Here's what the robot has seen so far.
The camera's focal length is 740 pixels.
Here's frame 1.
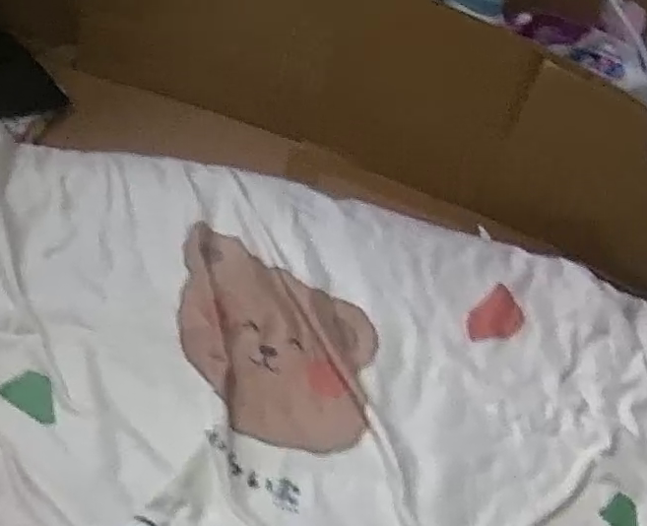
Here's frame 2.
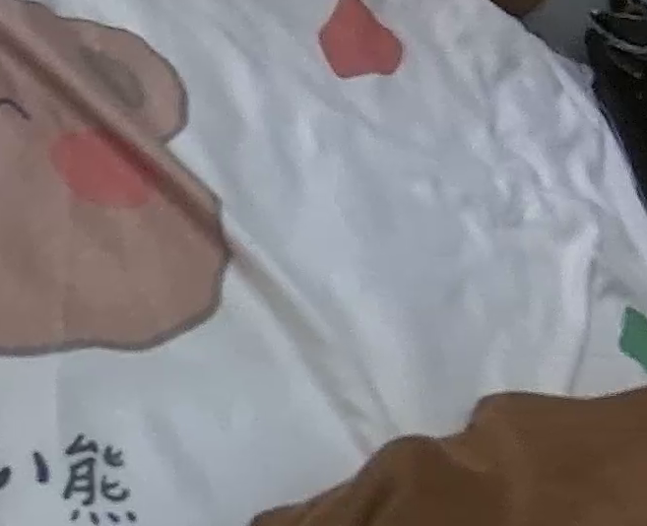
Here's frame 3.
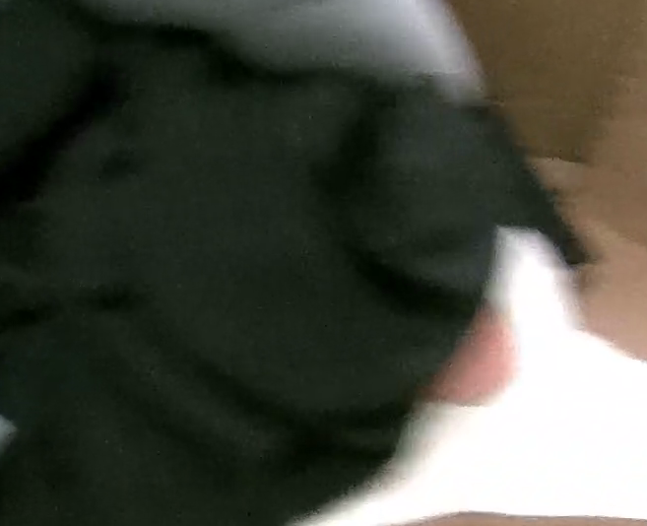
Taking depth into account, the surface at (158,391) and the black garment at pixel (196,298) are 32 millimetres apart.
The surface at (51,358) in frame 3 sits 231 millimetres from the camera.
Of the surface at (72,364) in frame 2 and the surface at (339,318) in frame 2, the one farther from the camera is the surface at (339,318) in frame 2.
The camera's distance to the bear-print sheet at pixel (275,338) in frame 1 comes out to 650 millimetres.
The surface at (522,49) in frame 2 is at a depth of 492 millimetres.
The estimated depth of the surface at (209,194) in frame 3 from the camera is 248 millimetres.
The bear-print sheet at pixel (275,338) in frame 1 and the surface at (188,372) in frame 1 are 89 millimetres apart.
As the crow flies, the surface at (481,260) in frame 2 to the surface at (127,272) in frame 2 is 184 millimetres.
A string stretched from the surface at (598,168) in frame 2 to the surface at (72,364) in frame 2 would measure 391 millimetres.
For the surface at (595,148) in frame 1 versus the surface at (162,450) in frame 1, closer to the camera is the surface at (162,450) in frame 1.
